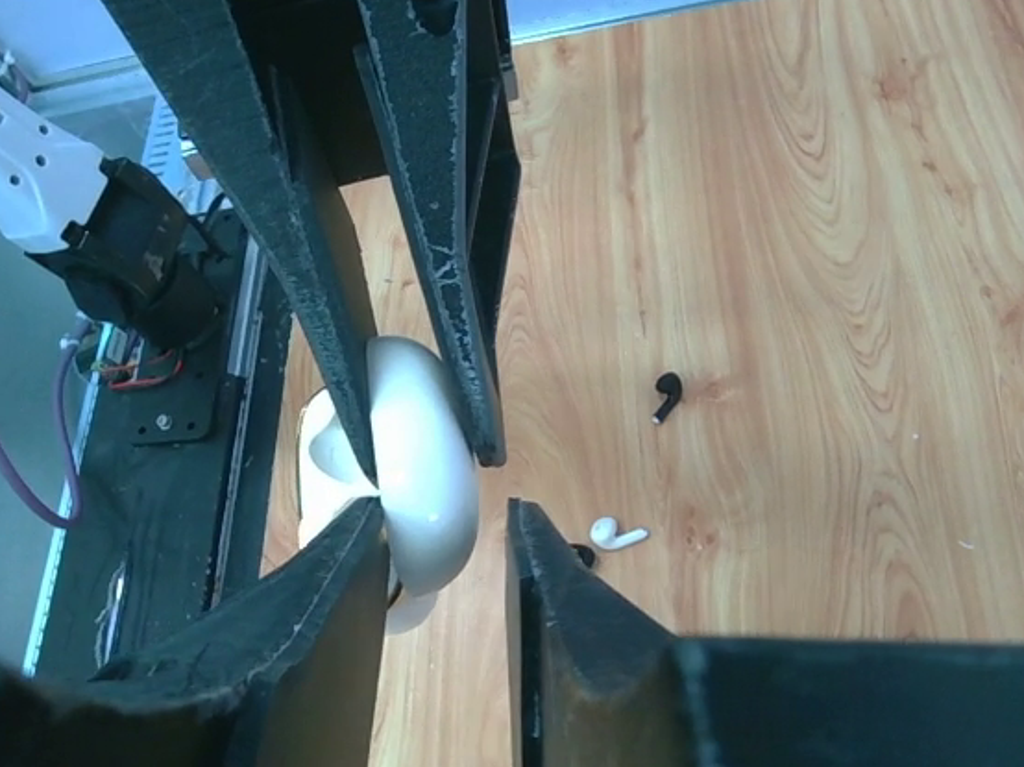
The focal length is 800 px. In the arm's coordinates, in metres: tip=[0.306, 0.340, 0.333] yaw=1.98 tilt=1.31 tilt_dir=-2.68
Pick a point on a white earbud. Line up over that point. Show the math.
White earbud: at (607, 536)
Where the gripper would land: (439, 521)
Error right in the picture ≈ 0.019 m
Error up in the picture ≈ 0.087 m
Picture right, in the arm's axes = (cos(yaw), sin(yaw)) = (cos(1.98), sin(1.98)) = (-0.398, 0.917)
Picture up, in the arm's axes = (-sin(yaw), cos(yaw)) = (-0.917, -0.398)
Move = error right * picture right + error up * picture up = 0.019 * (-0.398, 0.917) + 0.087 * (-0.917, -0.398) = (-0.087, -0.017) m
New position = tip + move = (0.306, 0.340) + (-0.087, -0.017) = (0.219, 0.323) m
Length of the move = sqrt((-0.087)^2 + (-0.017)^2) = 0.089 m
Lined up to begin with (within 0.02 m)? 0.089 >= 0.02, so no
